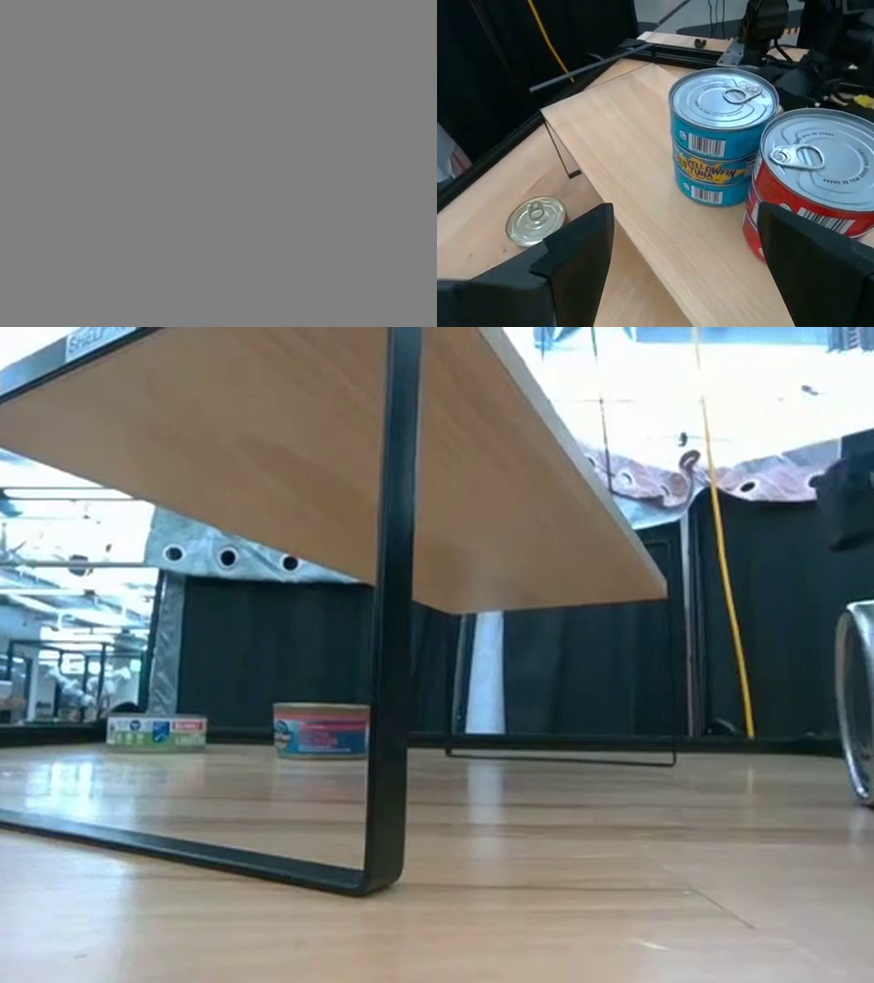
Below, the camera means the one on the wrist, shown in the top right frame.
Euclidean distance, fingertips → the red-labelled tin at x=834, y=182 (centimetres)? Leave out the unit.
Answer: 11.7
